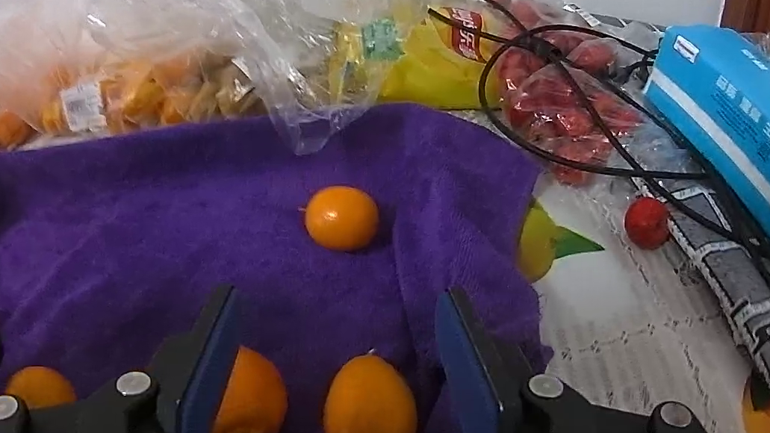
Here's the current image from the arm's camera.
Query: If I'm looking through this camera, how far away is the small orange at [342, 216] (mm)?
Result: 214
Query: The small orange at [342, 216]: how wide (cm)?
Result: 3.7
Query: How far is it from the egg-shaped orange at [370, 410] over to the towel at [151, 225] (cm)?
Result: 17.7
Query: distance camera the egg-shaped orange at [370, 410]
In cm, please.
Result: 13.6
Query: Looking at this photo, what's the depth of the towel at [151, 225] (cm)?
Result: 25.6
